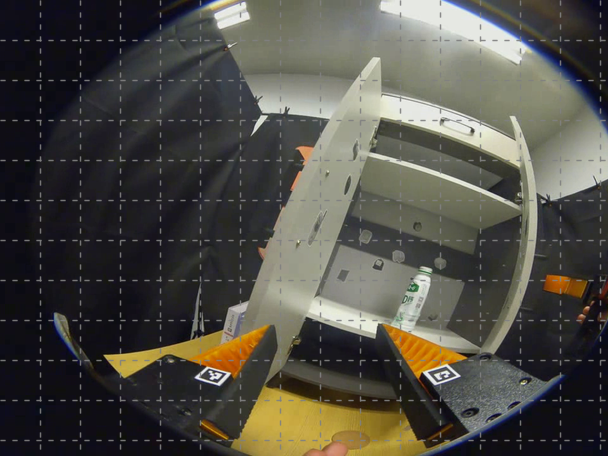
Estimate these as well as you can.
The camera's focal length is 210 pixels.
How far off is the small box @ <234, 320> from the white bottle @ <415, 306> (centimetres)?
46.9 cm

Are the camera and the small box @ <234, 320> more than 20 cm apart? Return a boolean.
True

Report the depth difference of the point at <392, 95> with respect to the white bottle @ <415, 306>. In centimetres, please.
8.9 cm

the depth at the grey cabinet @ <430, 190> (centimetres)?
49.2 cm

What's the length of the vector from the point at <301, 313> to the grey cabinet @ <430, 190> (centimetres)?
50.2 cm

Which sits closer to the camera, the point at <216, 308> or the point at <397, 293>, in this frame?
The point at <397, 293>

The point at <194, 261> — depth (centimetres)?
85.0 cm

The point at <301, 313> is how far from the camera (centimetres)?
34.7 cm

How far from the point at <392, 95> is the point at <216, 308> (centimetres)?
128.6 cm

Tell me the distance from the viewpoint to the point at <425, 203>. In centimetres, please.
58.9 cm

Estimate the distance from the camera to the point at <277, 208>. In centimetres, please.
95.2 cm

